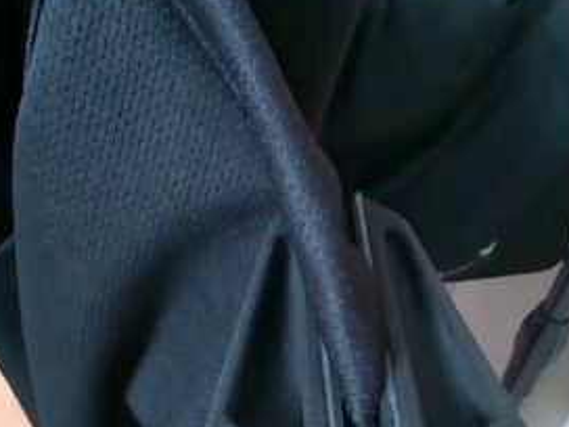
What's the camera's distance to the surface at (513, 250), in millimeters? 716 mm.
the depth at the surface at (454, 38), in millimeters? 551 mm.
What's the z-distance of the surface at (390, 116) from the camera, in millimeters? 597 mm.
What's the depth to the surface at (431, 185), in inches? 26 in.
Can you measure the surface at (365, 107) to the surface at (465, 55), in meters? 0.09 m.
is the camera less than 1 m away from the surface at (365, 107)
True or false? True.
